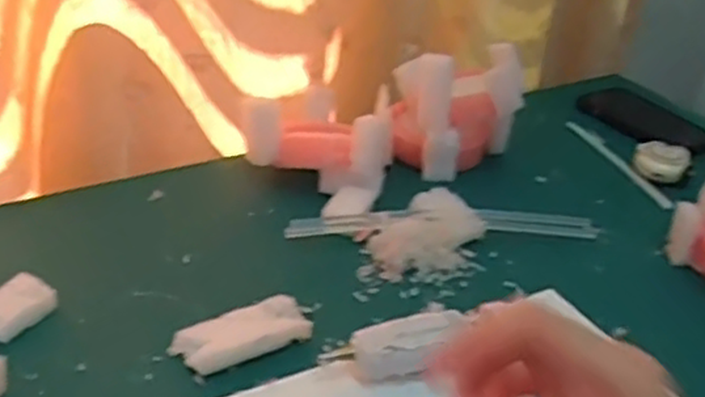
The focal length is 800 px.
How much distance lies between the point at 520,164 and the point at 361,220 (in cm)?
23.3

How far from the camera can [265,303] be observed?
1.843 feet

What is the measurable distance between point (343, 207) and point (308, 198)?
0.033 metres

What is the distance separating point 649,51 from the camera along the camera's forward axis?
1.274 metres

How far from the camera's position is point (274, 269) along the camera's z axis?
608mm

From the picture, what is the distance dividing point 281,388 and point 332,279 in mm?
129

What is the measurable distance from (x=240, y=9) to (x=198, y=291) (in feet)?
0.881

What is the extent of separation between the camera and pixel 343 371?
515mm

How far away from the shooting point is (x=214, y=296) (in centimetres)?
58.0

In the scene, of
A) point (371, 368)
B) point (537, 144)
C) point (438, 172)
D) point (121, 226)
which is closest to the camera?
point (371, 368)

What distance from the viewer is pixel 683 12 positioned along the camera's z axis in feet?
4.045

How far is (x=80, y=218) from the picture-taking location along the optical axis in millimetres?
667

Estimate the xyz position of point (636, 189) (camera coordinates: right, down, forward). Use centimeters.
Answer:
(27.4, -0.9, 76.8)

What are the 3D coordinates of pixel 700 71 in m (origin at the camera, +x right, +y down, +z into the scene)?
(0.545, -0.199, 1.247)

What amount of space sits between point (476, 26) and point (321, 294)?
0.416 metres

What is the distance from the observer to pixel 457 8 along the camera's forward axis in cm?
87.0

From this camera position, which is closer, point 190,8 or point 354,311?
point 354,311

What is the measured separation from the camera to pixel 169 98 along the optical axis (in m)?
0.758

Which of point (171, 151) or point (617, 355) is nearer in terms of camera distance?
point (617, 355)

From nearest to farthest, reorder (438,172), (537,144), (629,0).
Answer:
1. (438,172)
2. (537,144)
3. (629,0)

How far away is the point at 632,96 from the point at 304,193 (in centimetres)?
45.2

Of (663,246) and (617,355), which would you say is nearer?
(617,355)

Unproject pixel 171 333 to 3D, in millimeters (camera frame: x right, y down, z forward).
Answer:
(-125, 93, 552)
